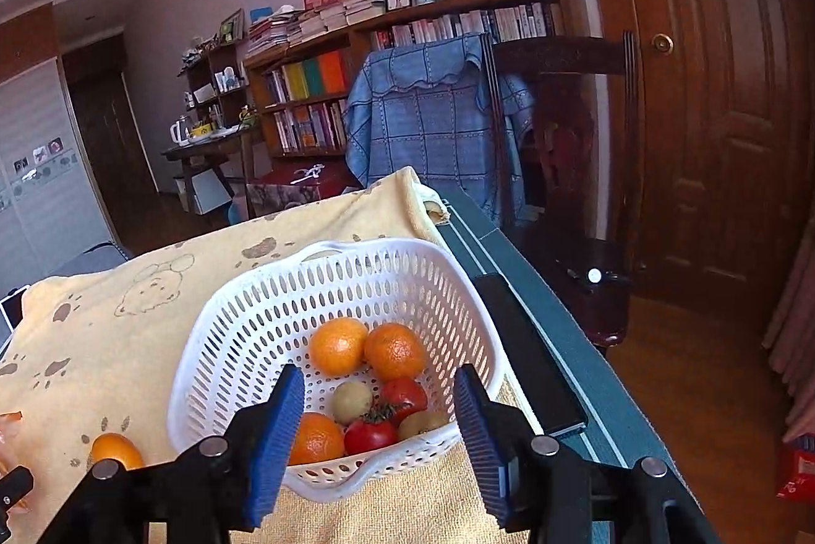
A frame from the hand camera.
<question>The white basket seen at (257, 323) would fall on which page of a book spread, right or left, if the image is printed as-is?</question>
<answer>Left</answer>
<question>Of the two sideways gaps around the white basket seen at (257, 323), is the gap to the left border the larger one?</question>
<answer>No</answer>
